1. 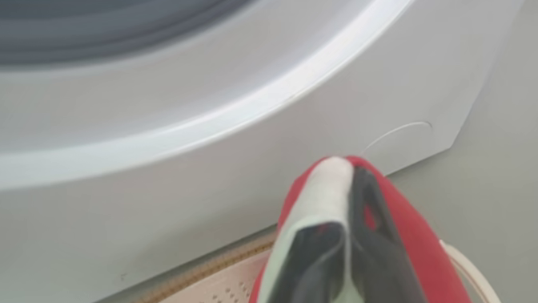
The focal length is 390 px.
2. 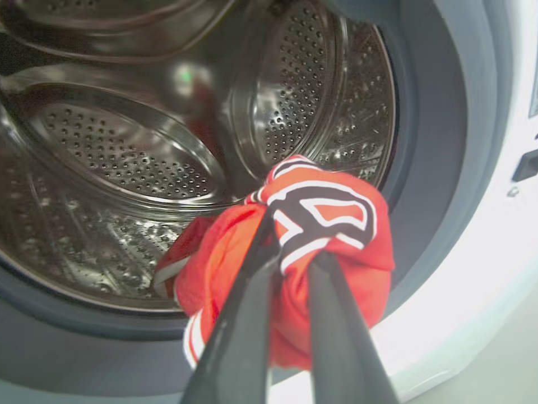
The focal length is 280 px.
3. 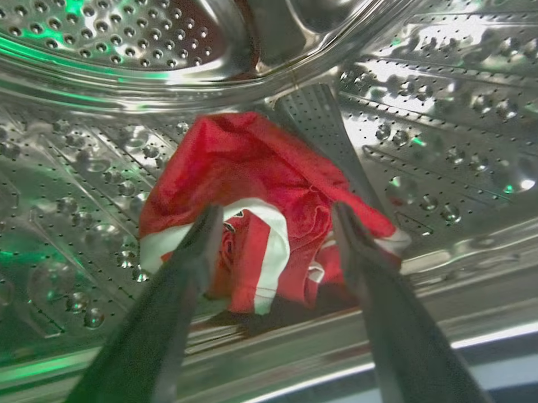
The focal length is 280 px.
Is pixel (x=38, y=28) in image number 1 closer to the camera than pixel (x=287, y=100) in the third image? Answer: Yes.
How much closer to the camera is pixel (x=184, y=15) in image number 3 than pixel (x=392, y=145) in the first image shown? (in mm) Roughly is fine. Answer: 160 mm.
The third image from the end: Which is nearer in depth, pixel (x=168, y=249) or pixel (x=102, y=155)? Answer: Pixel (x=102, y=155).
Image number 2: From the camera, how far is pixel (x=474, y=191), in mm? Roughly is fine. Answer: 173 mm.
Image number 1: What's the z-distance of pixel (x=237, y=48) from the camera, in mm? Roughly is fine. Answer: 281 mm.
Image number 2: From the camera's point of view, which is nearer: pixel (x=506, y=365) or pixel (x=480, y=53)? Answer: Pixel (x=480, y=53).
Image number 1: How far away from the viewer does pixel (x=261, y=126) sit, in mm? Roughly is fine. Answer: 321 mm.
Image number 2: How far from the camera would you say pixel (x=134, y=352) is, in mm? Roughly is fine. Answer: 214 mm.
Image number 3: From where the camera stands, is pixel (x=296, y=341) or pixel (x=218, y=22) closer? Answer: Pixel (x=296, y=341).
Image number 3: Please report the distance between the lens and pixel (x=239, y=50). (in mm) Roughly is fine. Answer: 305 mm.
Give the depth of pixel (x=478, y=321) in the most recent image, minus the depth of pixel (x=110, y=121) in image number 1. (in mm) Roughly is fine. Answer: -176 mm.
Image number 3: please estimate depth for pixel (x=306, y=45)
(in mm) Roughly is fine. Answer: 310 mm.
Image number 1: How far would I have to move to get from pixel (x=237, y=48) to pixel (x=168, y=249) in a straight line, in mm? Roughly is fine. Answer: 244 mm.
